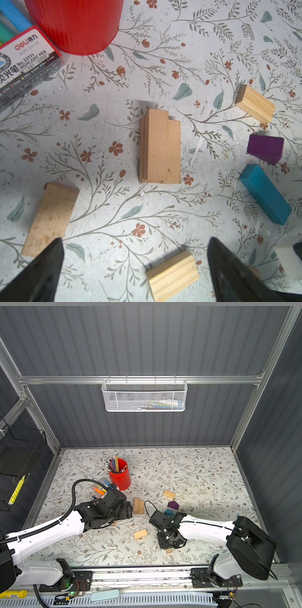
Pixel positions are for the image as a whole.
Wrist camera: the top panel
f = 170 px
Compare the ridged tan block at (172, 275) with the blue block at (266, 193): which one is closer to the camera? The ridged tan block
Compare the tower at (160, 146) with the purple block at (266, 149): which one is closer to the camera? The tower
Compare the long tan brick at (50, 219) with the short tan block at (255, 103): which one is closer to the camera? The long tan brick
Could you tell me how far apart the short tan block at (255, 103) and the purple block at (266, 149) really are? 6.5 centimetres
